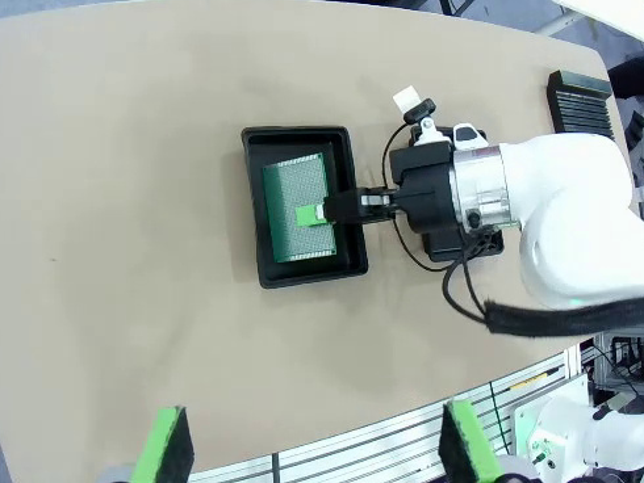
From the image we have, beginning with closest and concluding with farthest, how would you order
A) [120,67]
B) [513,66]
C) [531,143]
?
[531,143] < [120,67] < [513,66]

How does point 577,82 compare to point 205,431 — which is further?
point 577,82

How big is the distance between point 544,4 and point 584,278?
2.552m

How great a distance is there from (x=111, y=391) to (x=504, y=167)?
484 millimetres

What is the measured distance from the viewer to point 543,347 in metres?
0.730

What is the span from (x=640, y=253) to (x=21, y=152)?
0.637 meters

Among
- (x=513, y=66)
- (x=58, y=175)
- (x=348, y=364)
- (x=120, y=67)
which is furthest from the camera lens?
(x=513, y=66)

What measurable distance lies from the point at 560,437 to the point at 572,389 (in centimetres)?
14.8

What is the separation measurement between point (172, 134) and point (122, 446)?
37.4 centimetres

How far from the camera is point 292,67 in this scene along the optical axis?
60.3 centimetres

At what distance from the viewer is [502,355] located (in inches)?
27.31

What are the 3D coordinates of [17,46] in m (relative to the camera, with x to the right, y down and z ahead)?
(-0.375, -0.249, 0.468)

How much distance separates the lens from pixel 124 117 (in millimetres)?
516

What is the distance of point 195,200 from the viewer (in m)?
0.540

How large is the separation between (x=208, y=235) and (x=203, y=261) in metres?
0.031

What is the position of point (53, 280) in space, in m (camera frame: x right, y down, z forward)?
(-0.301, 0.040, 0.470)

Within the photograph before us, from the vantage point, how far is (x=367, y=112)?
63.9 centimetres

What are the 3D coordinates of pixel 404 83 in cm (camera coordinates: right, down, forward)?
(12.1, -23.5, 66.7)

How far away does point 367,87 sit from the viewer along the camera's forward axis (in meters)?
0.644

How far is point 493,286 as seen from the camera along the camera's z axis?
0.696 metres

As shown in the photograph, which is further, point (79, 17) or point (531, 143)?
point (79, 17)

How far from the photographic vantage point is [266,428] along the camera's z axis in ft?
1.789

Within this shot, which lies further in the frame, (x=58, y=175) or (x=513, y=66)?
(x=513, y=66)
